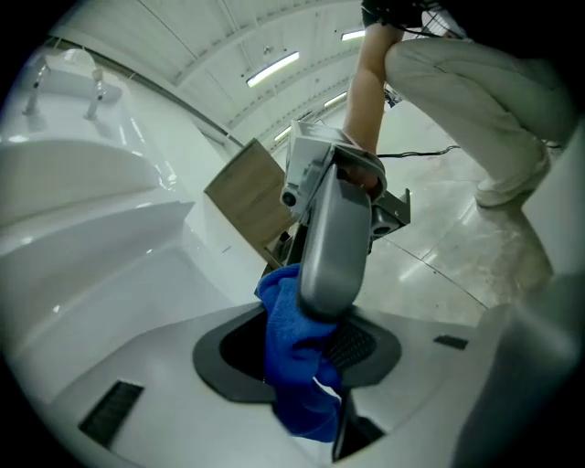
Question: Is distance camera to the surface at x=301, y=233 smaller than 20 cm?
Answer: yes

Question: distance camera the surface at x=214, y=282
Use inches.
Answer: 6.3 in, roughly.

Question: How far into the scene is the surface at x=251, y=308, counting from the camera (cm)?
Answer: Estimated at 9.1 cm.

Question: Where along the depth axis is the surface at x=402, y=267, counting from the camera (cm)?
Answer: That's 29.5 cm.

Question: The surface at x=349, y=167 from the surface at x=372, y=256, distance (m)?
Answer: They're about 0.399 m apart.

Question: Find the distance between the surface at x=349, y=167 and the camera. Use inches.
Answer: Depth: 4.1 in.

